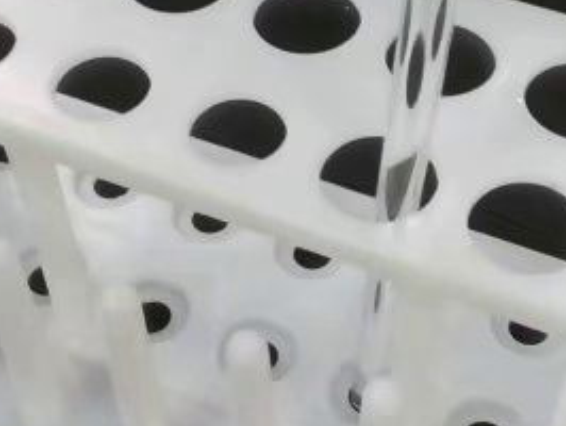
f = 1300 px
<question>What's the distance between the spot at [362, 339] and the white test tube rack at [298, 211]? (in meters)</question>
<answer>0.068 meters.</answer>
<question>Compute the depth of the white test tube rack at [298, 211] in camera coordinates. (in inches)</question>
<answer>9.0 inches.</answer>
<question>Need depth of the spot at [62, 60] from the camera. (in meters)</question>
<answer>0.253 meters.</answer>
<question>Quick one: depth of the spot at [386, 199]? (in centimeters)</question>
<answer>22.7 centimeters.</answer>
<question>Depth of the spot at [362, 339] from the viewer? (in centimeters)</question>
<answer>28.7 centimeters.</answer>
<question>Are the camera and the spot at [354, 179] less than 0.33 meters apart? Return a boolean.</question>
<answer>True</answer>
